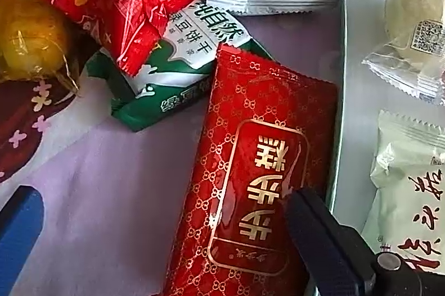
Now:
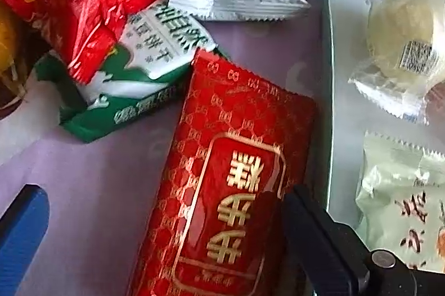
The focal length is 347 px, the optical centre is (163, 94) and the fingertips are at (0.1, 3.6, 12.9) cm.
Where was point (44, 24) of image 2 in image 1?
[93, 25]
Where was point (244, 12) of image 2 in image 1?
[276, 5]
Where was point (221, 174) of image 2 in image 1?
[249, 157]
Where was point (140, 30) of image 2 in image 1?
[182, 26]
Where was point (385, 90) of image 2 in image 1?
[399, 71]
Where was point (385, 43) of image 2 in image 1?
[400, 26]
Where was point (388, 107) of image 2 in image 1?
[403, 87]
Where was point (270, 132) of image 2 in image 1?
[293, 116]
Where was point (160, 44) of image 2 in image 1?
[199, 38]
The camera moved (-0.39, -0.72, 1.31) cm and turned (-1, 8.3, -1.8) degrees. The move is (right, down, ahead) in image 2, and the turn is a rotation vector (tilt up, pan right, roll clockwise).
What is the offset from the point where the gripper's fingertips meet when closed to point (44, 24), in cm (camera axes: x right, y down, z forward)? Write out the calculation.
Match in image 1: (93, 25)
Lens distortion: too large to triangulate
Depth ≈ 14.1 cm
Right of the camera ≈ -5.1 cm
Down from the camera ≈ -3.0 cm
Offset = (right, down, depth) - fingertips = (-5.1, -3.0, 14.1) - (0.1, 3.6, 12.9) = (-5.2, -6.6, 1.2) cm
Between the fingers? no
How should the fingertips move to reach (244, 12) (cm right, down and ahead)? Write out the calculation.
Match in image 1: (276, 5)
Lens distortion: too large to triangulate
Depth ≈ 16.3 cm
Right of the camera ≈ 4.0 cm
Down from the camera ≈ -4.0 cm
Offset = (right, down, depth) - fingertips = (4.0, -4.0, 16.3) - (0.1, 3.6, 12.9) = (3.9, -7.6, 3.4) cm
Between the fingers? no
